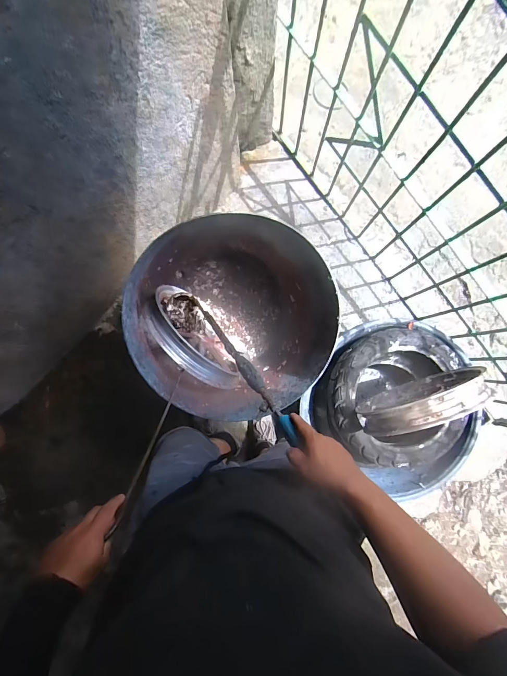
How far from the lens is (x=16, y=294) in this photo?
2.994 ft

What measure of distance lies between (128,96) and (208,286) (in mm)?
605

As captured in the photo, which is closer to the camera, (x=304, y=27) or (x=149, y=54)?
(x=149, y=54)

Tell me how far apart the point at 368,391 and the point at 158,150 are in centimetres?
112.0

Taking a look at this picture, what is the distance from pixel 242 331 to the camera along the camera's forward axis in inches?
49.66

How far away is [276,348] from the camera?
1213 mm

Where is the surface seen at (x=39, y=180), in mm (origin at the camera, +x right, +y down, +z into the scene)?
(-427, -306, 721)

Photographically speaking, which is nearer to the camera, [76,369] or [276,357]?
[276,357]

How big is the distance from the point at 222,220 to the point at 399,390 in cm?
86.7

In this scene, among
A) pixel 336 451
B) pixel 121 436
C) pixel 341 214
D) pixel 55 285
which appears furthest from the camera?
pixel 341 214

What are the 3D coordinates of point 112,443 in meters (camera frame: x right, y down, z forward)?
(-0.577, 0.441, 1.357)

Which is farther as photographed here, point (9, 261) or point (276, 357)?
point (276, 357)

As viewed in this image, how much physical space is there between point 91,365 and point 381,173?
4.795 feet

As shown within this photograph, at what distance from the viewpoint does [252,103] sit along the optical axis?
1.26m

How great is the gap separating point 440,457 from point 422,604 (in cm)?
97.8

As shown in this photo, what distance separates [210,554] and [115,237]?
985mm

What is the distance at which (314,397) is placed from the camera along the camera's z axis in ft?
4.36

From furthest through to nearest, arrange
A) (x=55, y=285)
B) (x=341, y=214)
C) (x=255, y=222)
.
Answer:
(x=341, y=214) > (x=255, y=222) > (x=55, y=285)

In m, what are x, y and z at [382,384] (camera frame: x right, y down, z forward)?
(0.531, 0.203, 1.405)

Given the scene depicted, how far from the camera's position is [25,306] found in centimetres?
97.3

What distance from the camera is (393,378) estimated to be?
1375mm

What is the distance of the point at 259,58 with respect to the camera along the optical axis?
1.11 meters

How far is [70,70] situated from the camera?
61.6cm
